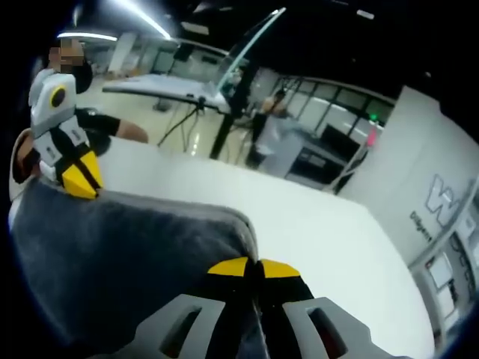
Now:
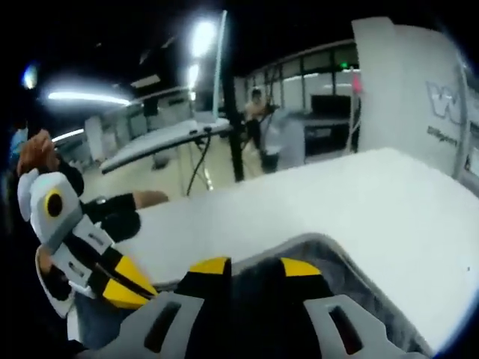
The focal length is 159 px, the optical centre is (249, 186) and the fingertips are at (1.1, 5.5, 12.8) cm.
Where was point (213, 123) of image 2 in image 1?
[210, 97]
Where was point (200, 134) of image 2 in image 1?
[195, 100]
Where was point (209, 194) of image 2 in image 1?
[180, 154]
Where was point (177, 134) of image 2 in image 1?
[178, 91]
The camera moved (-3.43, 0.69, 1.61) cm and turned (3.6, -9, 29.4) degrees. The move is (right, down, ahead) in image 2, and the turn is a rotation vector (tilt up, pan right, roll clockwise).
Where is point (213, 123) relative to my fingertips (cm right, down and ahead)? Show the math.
Match in image 1: (210, 97)
Lens distortion: too large to triangulate
Estimated depth ≈ 26.4 cm
Right of the camera ≈ -6.4 cm
Down from the camera ≈ -11.3 cm
From the fingertips = (right, down, depth) − fingertips = (-6.4, -11.3, 26.4) − (1.1, 5.5, 12.8) = (-7.5, -16.8, 13.6) cm
Is that point where the fingertips would close? no
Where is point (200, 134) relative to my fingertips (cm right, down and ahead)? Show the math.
Match in image 1: (195, 100)
Lens distortion: too large to triangulate
Estimated depth ≈ 25.1 cm
Right of the camera ≈ -8.3 cm
Down from the camera ≈ -8.9 cm
From the fingertips = (right, down, depth) − fingertips = (-8.3, -8.9, 25.1) − (1.1, 5.5, 12.8) = (-9.4, -14.4, 12.3) cm
Is that point where the fingertips would close? no
